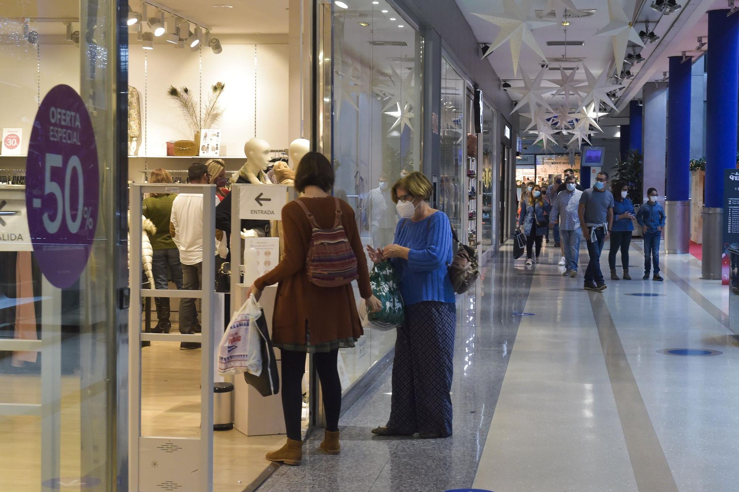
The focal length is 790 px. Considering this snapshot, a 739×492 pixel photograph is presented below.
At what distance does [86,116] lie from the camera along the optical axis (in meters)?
2.21

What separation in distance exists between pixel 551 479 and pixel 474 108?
1031 cm

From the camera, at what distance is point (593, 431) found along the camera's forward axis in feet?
14.3

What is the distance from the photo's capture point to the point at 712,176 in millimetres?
13375

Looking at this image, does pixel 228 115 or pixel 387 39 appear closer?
pixel 387 39

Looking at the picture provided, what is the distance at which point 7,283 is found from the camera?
6.03 ft

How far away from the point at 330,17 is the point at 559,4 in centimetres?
582

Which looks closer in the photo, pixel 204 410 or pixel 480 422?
pixel 204 410

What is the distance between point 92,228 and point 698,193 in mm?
21169

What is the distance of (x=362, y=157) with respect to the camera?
5.38 m

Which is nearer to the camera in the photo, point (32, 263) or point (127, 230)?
point (32, 263)

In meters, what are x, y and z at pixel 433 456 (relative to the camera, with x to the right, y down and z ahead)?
(0.32, 1.05, 3.91)

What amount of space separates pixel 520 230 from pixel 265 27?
23.5 feet

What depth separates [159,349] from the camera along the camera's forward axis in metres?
6.61

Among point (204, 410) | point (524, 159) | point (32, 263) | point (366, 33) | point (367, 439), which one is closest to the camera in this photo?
point (32, 263)

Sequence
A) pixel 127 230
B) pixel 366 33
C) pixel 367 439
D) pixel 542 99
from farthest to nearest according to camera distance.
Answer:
1. pixel 542 99
2. pixel 366 33
3. pixel 367 439
4. pixel 127 230

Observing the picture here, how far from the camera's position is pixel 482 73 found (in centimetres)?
1398

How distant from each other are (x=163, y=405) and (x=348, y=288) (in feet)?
6.03

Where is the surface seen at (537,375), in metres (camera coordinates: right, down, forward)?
(1.23, 0.95, 5.75)

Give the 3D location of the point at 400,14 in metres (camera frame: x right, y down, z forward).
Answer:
(0.26, -1.90, 6.46)

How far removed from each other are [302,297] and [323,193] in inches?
19.8

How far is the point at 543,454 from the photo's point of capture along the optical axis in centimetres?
395

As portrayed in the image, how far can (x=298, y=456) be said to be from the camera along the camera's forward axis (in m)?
3.73
